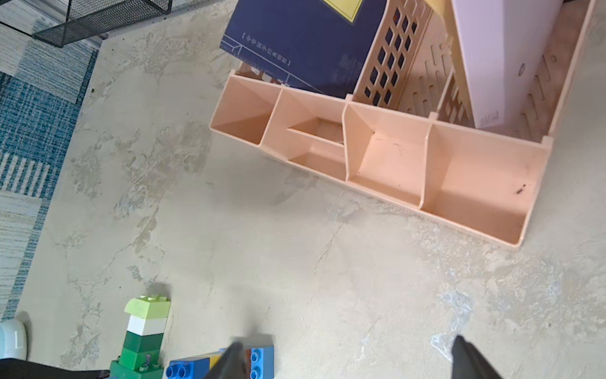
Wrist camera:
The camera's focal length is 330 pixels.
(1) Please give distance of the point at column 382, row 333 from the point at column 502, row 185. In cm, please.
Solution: approximately 17.6 cm
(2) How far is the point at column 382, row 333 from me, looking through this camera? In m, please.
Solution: approximately 0.322 m
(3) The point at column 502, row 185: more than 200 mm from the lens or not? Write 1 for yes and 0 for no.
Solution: 1
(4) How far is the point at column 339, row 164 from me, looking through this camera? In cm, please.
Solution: approximately 36.5 cm
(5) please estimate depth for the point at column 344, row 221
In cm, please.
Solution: approximately 37.4 cm
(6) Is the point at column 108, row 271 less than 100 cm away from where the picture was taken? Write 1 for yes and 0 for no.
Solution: 1
